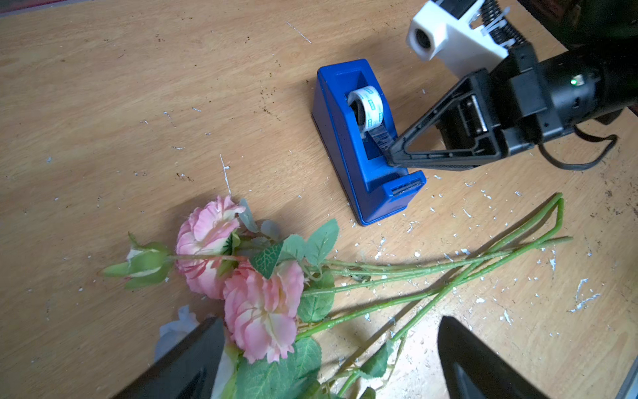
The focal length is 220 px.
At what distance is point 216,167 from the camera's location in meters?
0.24

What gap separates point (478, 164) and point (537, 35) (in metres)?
0.47

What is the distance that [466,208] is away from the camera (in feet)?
0.92

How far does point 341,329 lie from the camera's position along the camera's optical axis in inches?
8.35

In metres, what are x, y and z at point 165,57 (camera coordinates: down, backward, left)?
(-0.167, -0.276, 0.198)

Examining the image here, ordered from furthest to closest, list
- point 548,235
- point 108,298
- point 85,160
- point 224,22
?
point 224,22
point 548,235
point 85,160
point 108,298

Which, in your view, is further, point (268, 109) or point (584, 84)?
point (268, 109)

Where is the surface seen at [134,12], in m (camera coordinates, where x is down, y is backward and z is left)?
(-0.230, -0.291, 0.249)

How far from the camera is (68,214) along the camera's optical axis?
0.20m

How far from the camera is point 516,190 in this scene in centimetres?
30.2

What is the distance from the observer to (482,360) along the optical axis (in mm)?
61

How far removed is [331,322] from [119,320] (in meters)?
0.18

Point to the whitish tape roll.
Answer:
(371,103)

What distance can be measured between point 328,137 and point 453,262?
0.18 metres

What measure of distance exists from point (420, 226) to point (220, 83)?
0.29 metres

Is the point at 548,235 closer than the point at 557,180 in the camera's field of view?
Yes

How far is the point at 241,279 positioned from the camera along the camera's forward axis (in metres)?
0.16

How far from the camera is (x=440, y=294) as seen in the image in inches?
9.19

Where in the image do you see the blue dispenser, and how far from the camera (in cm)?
(341, 155), 23.2 cm
